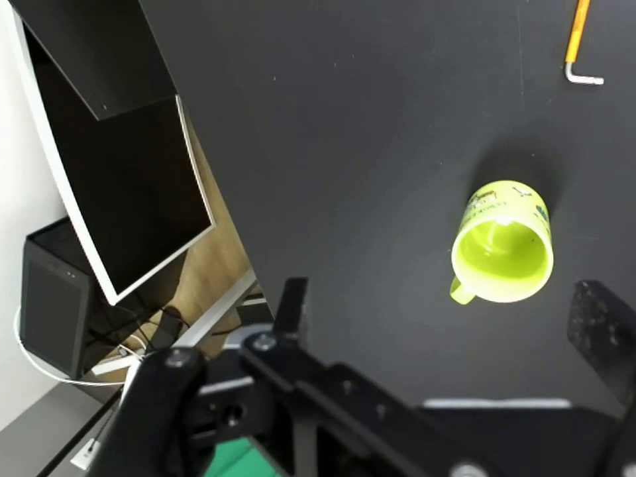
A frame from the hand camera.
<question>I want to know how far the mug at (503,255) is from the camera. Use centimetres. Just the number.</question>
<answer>49.4</answer>
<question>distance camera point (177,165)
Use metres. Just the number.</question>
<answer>1.479</answer>
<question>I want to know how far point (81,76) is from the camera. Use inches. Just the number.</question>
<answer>33.8</answer>
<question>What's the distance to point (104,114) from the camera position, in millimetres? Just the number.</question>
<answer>874</answer>
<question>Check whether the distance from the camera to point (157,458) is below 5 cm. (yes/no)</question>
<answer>No.</answer>
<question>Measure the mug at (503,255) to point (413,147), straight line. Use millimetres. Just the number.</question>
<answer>148</answer>
